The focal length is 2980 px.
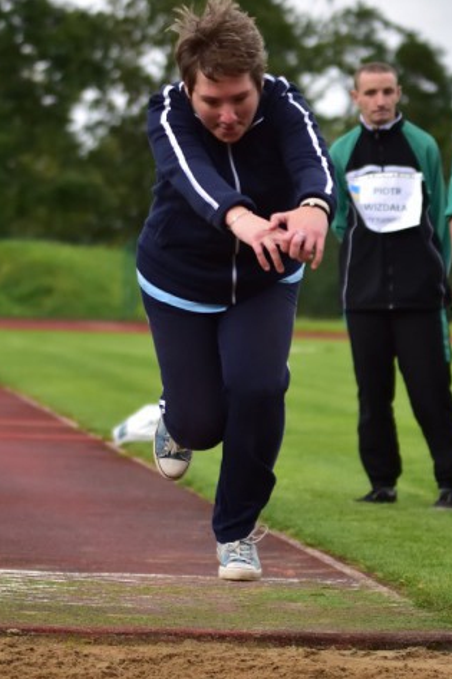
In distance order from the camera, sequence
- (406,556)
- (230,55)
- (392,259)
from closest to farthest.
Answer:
(230,55) < (406,556) < (392,259)

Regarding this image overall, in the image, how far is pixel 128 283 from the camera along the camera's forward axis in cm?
7299

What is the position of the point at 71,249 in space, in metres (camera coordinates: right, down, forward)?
(-3.93, -2.29, 75.69)

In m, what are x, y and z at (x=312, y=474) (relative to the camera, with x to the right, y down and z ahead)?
(0.51, 0.80, 17.75)

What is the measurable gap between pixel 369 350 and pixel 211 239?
4.92 m

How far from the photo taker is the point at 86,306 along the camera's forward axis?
2843 inches

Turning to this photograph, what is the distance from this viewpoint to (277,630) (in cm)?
932

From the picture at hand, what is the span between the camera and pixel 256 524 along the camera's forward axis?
1088 cm

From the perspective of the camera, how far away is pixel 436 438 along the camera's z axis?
14.8 m

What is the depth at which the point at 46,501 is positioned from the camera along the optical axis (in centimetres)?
1532

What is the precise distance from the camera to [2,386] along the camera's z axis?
102ft

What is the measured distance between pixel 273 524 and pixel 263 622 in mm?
4377

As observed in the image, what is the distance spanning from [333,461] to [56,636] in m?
10.2

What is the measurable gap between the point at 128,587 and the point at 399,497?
522 cm

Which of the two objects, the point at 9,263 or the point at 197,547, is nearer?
the point at 197,547

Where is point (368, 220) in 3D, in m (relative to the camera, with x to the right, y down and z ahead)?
(0.69, -0.58, 14.52)

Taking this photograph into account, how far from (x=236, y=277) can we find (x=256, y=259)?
0.09 metres

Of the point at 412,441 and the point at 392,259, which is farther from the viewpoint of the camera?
the point at 412,441

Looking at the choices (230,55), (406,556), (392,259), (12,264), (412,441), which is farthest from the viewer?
(12,264)

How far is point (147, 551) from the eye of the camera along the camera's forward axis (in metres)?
12.4

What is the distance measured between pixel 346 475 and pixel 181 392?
24.7 ft

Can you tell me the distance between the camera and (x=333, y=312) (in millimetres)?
72440

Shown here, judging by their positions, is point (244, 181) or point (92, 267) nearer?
point (244, 181)
